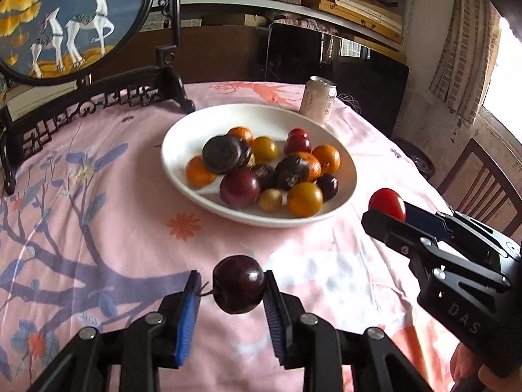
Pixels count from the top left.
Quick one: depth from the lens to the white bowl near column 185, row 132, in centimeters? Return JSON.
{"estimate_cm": 30.0}

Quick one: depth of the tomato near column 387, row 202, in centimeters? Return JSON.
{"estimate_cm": 12.4}

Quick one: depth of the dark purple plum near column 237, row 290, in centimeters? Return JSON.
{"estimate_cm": 10.1}

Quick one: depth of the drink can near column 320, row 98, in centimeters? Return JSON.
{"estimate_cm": 36.3}

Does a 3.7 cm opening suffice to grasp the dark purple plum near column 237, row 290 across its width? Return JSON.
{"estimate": true}

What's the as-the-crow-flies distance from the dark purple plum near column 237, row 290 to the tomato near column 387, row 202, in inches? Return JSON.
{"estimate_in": 4.4}

